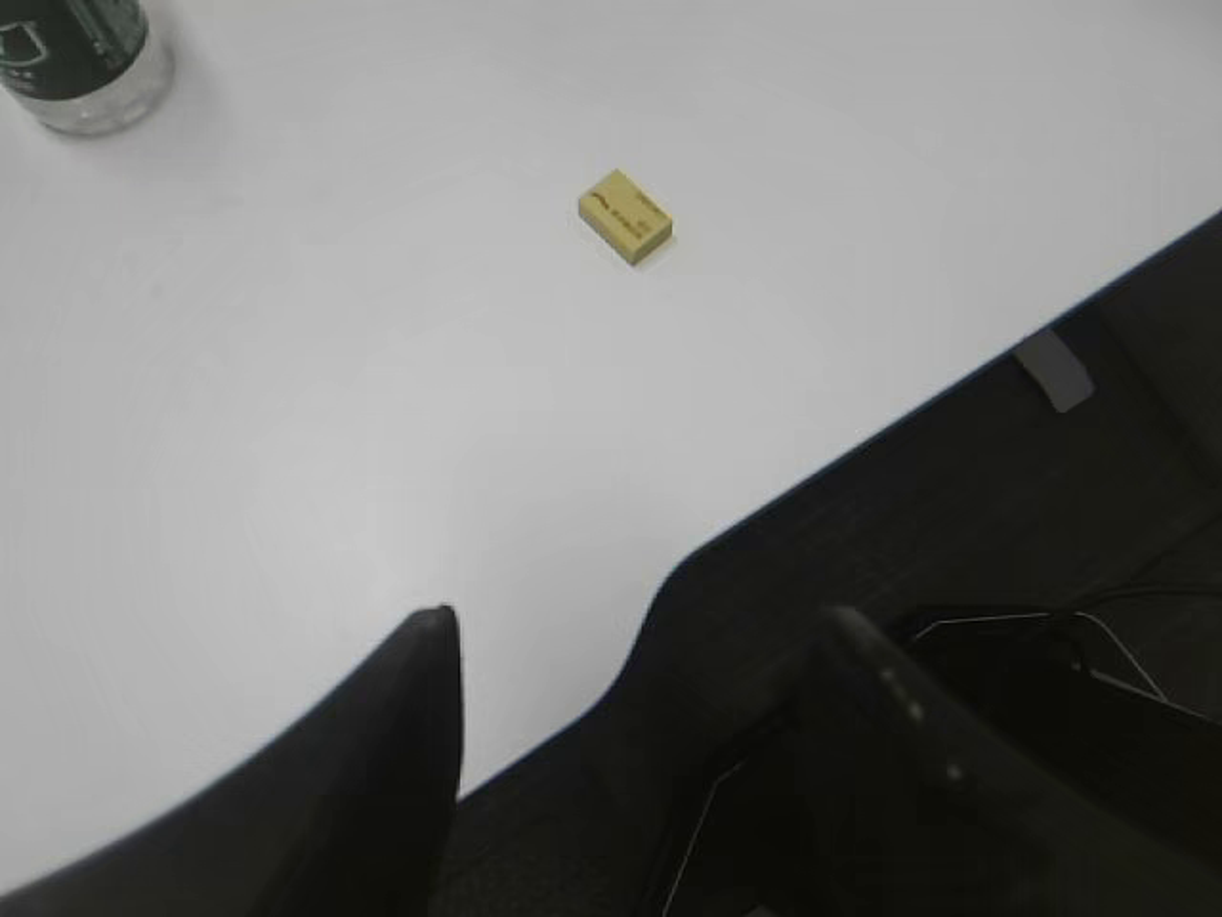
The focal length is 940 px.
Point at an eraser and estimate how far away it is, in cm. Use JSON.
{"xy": [617, 209], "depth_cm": 35.2}
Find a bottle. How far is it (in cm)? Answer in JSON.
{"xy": [86, 65], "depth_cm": 33.4}
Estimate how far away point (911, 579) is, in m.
1.016
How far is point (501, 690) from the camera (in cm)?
29.8
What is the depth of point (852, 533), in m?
1.033
